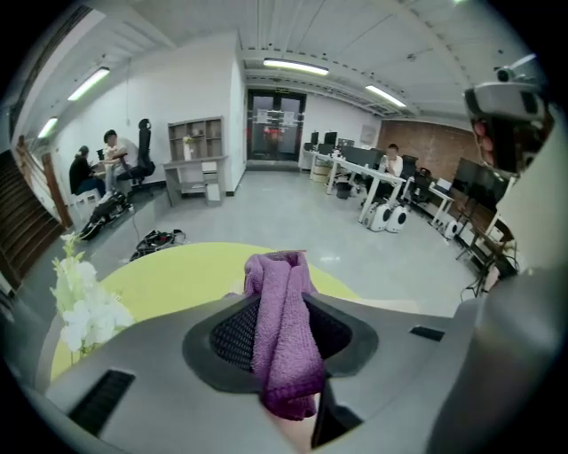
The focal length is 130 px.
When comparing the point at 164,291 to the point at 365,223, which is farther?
the point at 365,223

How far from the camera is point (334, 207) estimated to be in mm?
2212

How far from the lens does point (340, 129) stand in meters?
3.779

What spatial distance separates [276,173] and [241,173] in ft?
3.858

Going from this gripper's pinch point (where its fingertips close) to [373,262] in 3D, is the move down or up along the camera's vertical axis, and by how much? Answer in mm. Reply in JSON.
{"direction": "down", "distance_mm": 322}

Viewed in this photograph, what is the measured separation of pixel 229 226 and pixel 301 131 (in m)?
4.124

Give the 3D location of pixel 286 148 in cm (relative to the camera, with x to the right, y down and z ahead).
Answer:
(19.5, -268.2, 415.3)

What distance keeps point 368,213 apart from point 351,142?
1556 mm

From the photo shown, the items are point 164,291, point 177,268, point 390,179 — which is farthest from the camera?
point 390,179

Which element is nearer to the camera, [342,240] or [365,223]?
[342,240]

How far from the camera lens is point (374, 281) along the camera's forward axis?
1.027m

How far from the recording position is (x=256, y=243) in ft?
4.461

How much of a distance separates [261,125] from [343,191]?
3.377 meters

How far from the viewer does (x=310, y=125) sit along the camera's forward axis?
3.678 m

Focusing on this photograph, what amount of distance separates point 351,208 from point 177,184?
119.12 inches

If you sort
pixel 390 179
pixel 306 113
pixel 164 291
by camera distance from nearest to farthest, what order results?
pixel 164 291, pixel 390 179, pixel 306 113

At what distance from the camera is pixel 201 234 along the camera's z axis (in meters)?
1.388

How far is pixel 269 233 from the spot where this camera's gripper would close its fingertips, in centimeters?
140.3

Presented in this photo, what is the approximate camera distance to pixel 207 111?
4.661ft

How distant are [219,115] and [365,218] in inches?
100.96

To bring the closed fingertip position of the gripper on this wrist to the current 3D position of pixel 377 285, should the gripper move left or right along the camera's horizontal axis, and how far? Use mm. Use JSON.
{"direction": "right", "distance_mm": 863}

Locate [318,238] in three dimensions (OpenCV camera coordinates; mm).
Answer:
(428, 135, 1482)

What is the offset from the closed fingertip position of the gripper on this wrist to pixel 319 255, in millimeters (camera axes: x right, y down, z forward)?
(372, 231, 1164)

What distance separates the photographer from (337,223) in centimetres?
178.7

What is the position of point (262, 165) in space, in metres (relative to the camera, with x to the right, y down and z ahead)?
(-0.626, -2.131, 4.327)

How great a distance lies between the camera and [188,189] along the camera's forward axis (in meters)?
1.886

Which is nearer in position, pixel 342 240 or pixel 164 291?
pixel 164 291
